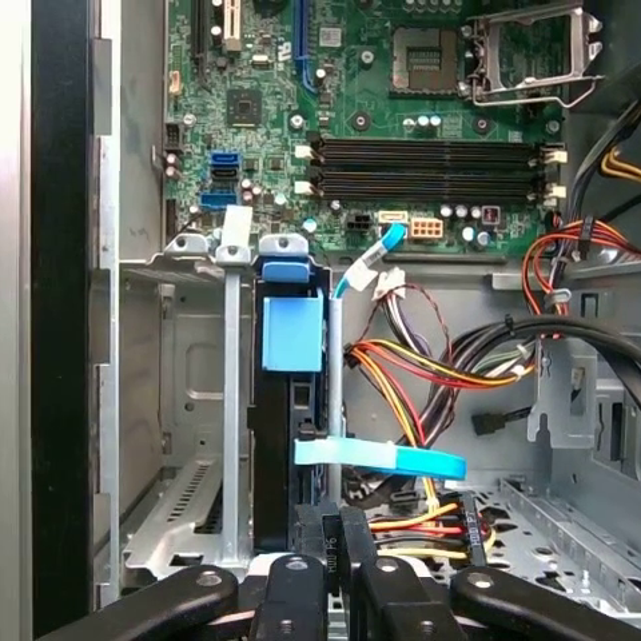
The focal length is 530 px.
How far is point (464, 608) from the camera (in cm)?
10.1
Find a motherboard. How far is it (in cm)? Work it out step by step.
Pixel: (325, 114)
Endpoints: (166, 129), (561, 129)
Apparent span = 561 − 166 = 395 px
Actual span ≈ 24.1 cm
Depth = focal length × actual span ÷ apparent span = 530 × 24.1 ÷ 395 = 32.3 cm
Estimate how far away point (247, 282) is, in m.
0.193
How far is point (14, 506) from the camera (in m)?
0.350
